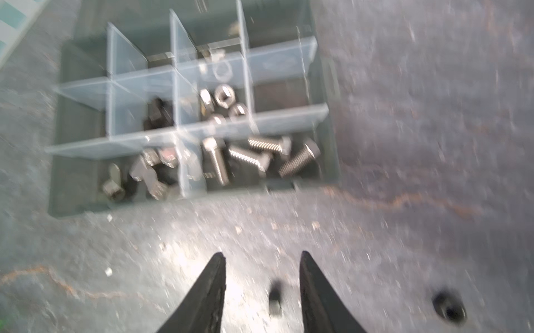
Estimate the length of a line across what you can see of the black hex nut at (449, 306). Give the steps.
True size ≈ 2.7 cm
Edges: (439, 316), (459, 298)
Size in the image = √((459 - 439)² + (316 - 298)²) = 27 px
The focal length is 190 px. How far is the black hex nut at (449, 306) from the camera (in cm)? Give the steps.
Depth = focal length · true size / size in the image = 190 · 2.7 / 27 = 19.0 cm
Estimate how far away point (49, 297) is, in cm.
23.1
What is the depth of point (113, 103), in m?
0.20
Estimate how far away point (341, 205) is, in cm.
21.0
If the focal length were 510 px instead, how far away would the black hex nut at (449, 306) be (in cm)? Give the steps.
Depth = focal length · true size / size in the image = 510 · 2.7 / 27 = 51.0 cm
